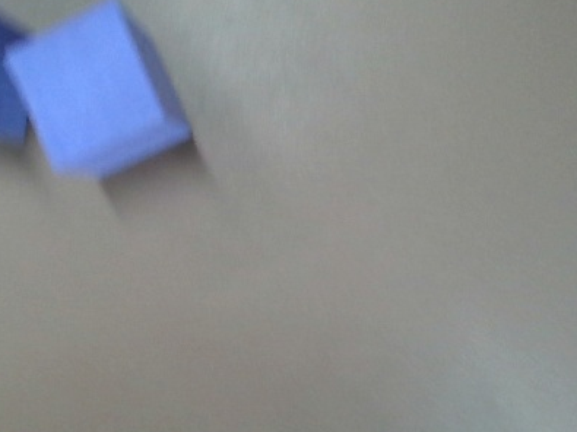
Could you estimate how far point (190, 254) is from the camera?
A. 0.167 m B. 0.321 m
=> B
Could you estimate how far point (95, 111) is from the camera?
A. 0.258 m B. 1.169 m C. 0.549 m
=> A
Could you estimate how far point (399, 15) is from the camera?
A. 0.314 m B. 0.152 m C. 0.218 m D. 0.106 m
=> A
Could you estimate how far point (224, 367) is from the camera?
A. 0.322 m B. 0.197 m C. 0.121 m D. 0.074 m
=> A
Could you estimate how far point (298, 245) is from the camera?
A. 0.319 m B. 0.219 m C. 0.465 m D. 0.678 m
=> A
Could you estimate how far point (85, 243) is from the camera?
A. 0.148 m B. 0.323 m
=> B
